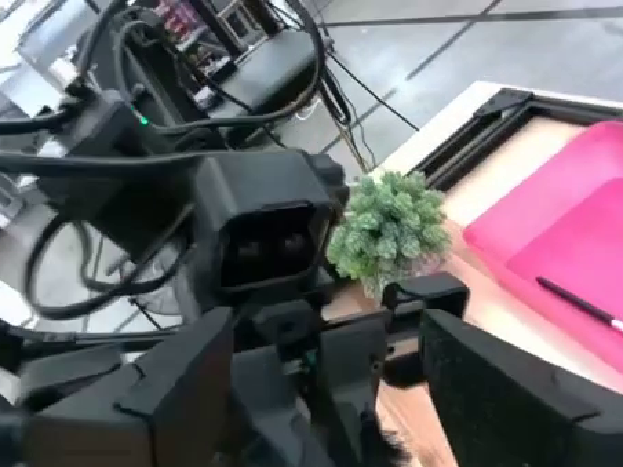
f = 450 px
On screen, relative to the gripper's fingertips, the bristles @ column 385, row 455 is lower.
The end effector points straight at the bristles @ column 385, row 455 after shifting 20 mm right and 54 mm down.
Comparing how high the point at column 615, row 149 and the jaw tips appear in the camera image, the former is higher.
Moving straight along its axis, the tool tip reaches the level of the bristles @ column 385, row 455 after 14 mm.
